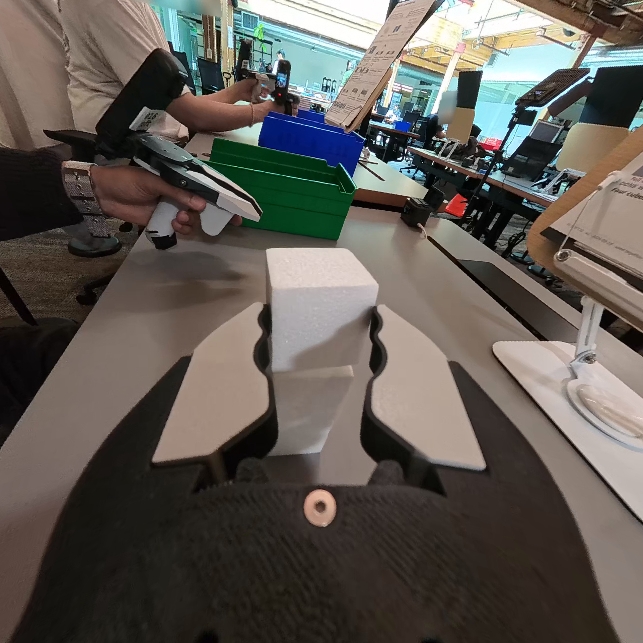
depth to the spot at pixel column 374, row 409 (metres)	0.075
depth to the spot at pixel column 134, row 349 (metres)	0.255
depth to the spot at pixel column 261, row 338 (metres)	0.102
depth to the spot at pixel column 297, row 24 (metres)	4.888
depth to the spot at pixel column 333, row 217 (metres)	0.503
depth to the spot at pixel column 185, row 409 (metres)	0.073
lens-to-spot at pixel column 246, row 11 distance (metres)	4.843
measured distance the spot at pixel column 261, row 338 to the spot at pixel column 246, row 11 (metres)	7.432
